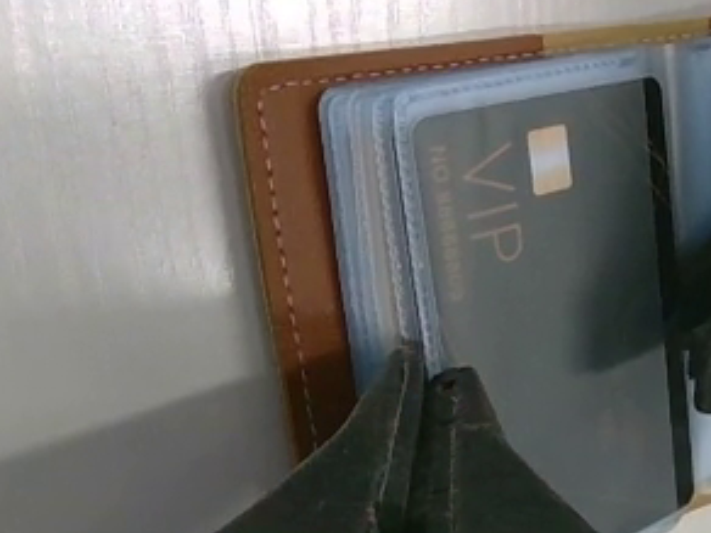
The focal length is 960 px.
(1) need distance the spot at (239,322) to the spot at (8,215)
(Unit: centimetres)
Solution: 3.6 cm
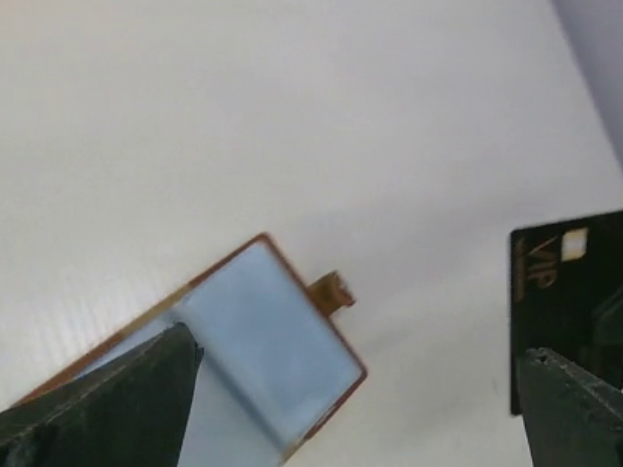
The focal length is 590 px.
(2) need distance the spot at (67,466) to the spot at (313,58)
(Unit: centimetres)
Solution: 37.1 cm
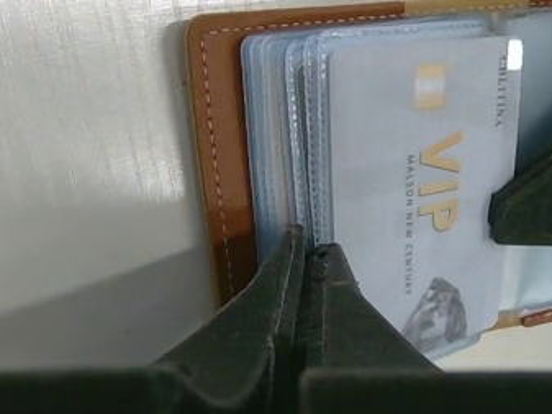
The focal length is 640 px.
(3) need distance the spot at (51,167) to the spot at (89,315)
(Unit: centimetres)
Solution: 3.2 cm
